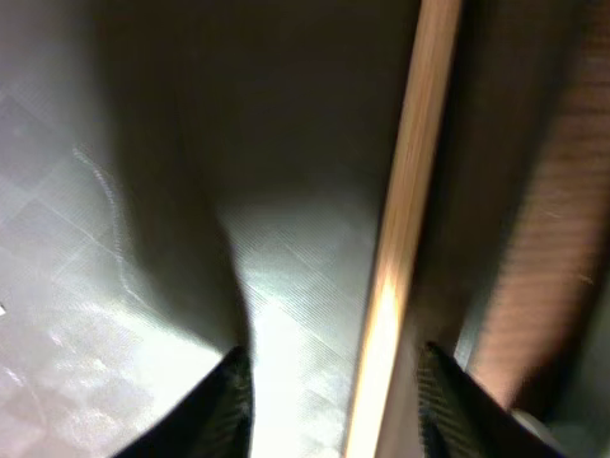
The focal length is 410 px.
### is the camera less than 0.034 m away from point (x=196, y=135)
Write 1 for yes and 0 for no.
0

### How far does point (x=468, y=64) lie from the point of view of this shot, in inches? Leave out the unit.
3.1

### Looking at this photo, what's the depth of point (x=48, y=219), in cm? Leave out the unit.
8.2

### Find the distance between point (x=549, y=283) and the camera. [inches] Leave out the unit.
4.2

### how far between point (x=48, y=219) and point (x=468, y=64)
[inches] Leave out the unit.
3.4

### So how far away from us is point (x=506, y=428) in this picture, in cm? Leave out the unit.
6.1

